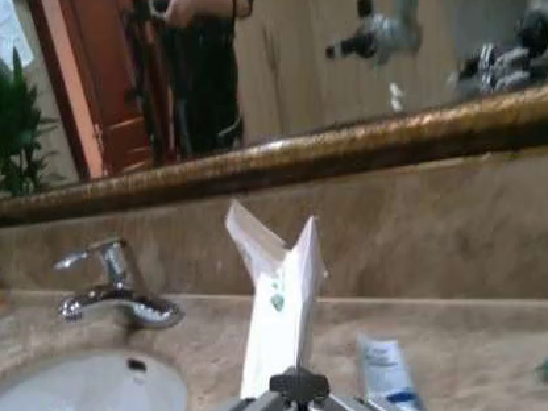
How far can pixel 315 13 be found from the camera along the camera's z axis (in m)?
2.753

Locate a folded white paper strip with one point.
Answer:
[278, 303]

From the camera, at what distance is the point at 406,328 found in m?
0.494

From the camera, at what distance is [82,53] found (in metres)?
2.455

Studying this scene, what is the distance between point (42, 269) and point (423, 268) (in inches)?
33.01

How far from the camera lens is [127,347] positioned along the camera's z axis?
0.675 meters

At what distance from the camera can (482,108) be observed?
0.447 meters

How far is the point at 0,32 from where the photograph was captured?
141.3cm

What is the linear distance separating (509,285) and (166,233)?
518 millimetres

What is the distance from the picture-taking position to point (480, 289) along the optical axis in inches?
19.33

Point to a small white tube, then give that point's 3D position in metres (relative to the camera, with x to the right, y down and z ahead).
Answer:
(385, 370), at (0.113, 0.127, 0.429)

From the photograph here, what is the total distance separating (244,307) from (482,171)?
14.06 inches

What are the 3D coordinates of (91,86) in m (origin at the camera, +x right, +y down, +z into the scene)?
(-1.038, -0.504, 2.489)

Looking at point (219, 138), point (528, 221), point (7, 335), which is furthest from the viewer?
point (219, 138)

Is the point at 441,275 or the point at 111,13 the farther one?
the point at 111,13

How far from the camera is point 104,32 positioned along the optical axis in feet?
7.738

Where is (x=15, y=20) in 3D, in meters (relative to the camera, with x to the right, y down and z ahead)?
(-0.849, -0.453, 1.442)

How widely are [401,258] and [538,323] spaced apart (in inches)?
6.13
